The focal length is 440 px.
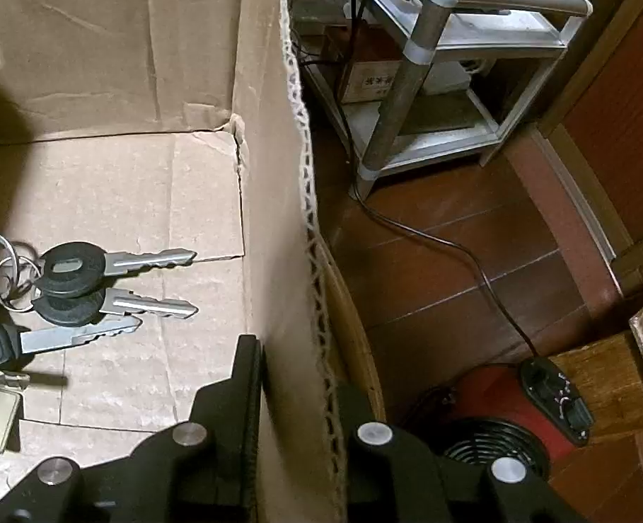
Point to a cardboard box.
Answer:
(282,207)

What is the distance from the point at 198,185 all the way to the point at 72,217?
6.4 cm

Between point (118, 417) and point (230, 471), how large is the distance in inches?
4.12

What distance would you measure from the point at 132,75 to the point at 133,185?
54 mm

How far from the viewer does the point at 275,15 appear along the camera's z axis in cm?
11.7

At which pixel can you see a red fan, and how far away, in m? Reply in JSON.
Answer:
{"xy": [516, 420], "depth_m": 0.463}

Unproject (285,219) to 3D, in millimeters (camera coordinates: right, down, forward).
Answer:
(-8, -10, 100)

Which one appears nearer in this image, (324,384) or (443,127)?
(324,384)

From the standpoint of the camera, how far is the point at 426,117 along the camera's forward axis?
2.505 ft

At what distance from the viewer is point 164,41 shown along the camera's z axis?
0.536 feet

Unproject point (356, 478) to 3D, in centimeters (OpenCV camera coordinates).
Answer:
(0.7, 3.9, 7.2)

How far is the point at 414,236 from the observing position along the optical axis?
0.76m

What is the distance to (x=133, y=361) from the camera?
6.38 inches

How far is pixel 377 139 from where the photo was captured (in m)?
0.64

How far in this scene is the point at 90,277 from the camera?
0.532 feet

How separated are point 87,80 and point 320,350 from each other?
17.7 cm

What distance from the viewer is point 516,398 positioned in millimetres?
476

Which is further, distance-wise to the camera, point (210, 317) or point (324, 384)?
point (210, 317)

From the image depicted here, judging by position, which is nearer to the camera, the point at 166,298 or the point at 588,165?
the point at 166,298
